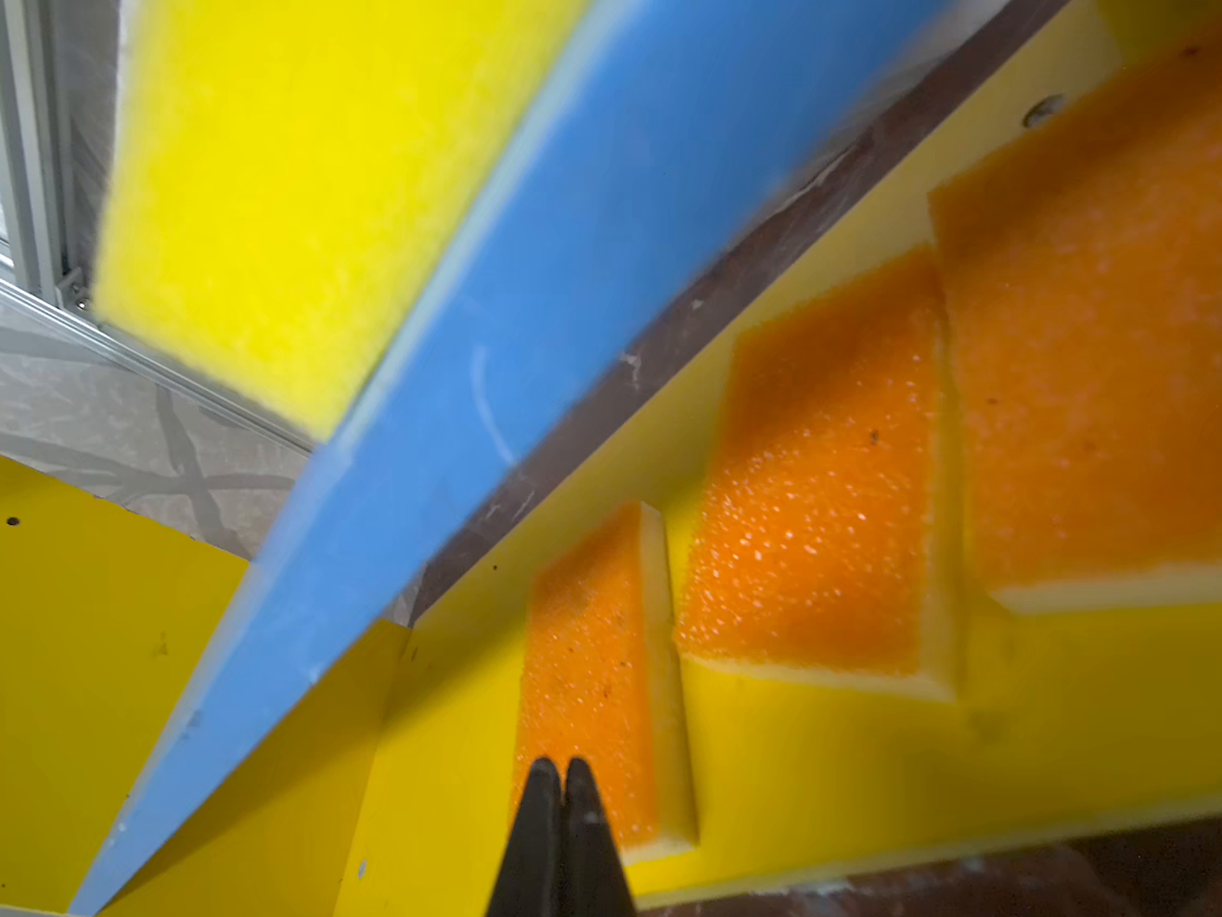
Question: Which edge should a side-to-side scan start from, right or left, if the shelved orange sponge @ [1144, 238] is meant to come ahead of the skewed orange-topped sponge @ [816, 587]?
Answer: Right

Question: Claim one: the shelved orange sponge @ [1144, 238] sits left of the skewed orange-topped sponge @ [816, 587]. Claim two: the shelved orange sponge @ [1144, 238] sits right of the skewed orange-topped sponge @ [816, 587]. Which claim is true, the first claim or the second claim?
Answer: The second claim

